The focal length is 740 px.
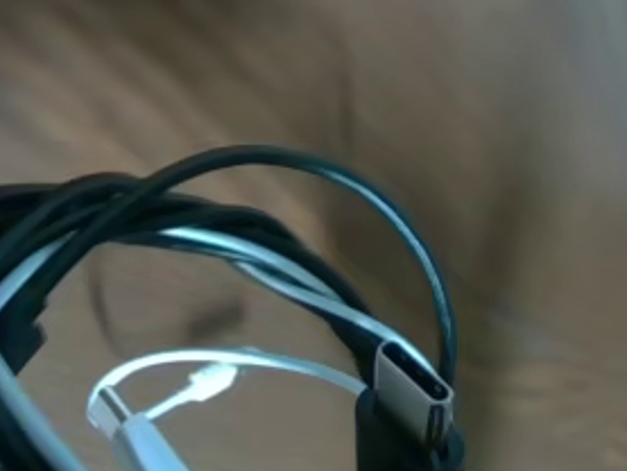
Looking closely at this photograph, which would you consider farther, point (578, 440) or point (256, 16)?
point (578, 440)

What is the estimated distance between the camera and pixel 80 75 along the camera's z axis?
236mm

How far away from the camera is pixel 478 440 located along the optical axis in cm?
46.3

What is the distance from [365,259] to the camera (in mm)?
343

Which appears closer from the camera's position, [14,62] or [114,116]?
[14,62]

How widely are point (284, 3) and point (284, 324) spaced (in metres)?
0.132

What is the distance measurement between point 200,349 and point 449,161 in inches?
6.09

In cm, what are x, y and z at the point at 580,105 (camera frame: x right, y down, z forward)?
(16.1, -7.9, 43.0)

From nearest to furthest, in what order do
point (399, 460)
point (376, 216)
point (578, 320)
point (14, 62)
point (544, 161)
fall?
point (399, 460) < point (14, 62) < point (376, 216) < point (544, 161) < point (578, 320)

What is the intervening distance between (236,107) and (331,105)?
0.150ft

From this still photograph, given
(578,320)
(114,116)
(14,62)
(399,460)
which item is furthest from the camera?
(578,320)

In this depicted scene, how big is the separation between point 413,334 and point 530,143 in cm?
12.7

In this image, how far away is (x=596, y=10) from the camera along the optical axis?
0.412 m

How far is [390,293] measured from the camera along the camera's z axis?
1.184 feet

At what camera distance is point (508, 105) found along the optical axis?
38.2 cm

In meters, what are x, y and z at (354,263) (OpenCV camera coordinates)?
(0.020, 0.013, 0.339)

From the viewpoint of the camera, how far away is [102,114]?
0.243 m

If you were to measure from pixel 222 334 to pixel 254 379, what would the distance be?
0.103 feet

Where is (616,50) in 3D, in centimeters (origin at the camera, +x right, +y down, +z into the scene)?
(18.8, -11.5, 44.0)

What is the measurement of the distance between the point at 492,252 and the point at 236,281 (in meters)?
0.174

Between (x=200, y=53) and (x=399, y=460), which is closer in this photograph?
(x=399, y=460)

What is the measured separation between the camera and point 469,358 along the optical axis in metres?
0.426

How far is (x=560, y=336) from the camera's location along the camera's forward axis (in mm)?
497
